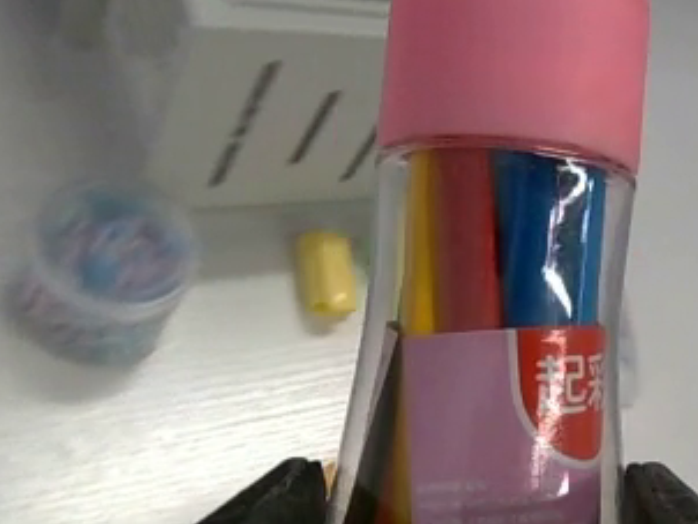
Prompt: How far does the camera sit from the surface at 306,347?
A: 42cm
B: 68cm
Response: A

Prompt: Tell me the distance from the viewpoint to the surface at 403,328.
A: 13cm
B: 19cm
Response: A

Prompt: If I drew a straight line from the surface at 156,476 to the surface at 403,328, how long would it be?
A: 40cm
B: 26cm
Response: B

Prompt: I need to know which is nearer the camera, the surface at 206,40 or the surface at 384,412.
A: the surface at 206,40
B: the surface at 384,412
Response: B

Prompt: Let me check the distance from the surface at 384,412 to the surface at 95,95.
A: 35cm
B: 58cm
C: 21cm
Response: A

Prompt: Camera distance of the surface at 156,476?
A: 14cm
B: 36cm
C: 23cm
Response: B

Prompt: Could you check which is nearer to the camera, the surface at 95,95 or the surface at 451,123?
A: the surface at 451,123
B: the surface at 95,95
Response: A

